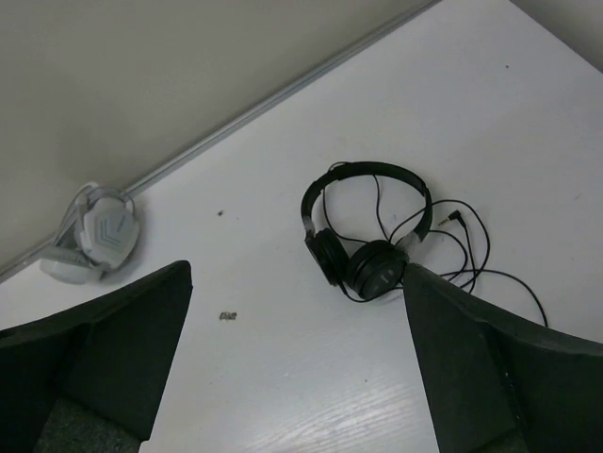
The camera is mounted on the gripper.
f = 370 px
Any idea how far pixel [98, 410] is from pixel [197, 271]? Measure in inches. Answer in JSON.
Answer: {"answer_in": 19.4}
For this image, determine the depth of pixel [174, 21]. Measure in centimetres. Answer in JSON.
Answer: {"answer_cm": 51.7}
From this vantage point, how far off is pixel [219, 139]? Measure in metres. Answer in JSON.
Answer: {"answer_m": 0.668}
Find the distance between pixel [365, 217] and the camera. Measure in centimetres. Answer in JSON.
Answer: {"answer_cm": 48.1}
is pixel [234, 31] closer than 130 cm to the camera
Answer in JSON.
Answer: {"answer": true}
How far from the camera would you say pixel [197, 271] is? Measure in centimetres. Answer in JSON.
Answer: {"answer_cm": 56.1}
